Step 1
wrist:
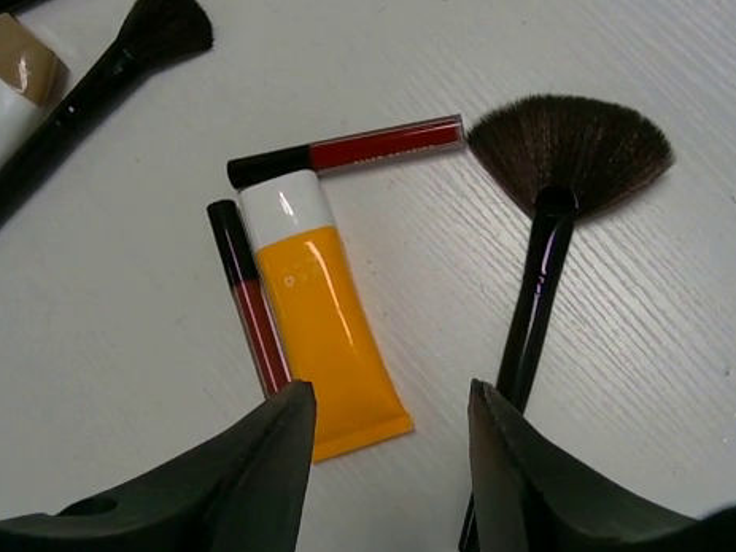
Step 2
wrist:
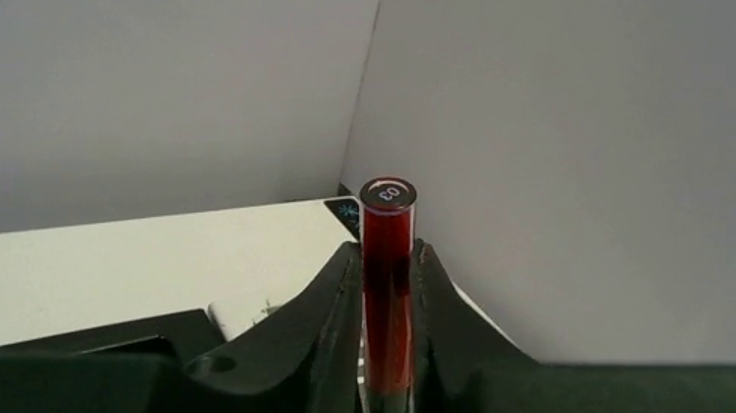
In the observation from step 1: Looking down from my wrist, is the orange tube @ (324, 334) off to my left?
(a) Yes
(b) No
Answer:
a
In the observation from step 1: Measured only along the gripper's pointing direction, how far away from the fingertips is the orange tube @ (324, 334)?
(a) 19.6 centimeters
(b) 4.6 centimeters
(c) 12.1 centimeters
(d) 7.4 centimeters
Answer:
d
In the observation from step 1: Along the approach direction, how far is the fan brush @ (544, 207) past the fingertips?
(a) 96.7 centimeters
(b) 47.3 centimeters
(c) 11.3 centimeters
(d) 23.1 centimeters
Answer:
c
